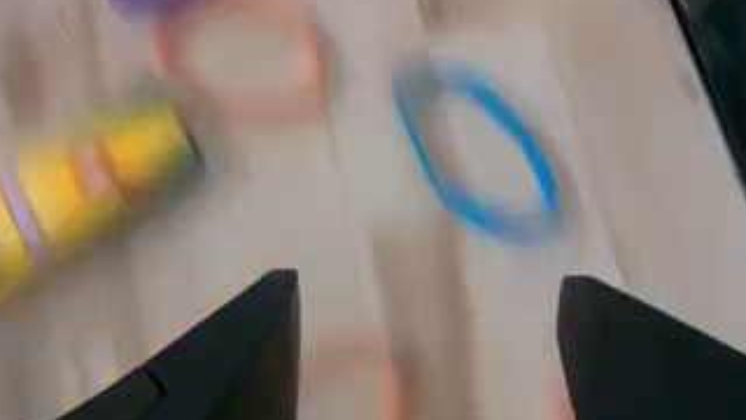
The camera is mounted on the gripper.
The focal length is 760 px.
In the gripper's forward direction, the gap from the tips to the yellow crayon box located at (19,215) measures 145 millimetres.
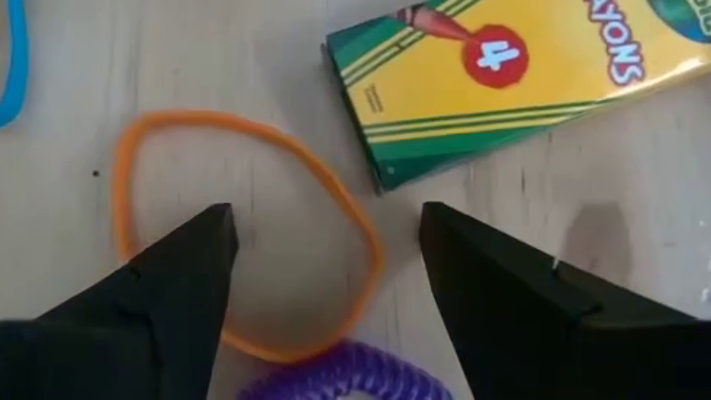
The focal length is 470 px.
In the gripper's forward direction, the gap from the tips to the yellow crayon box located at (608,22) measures 14 millimetres.
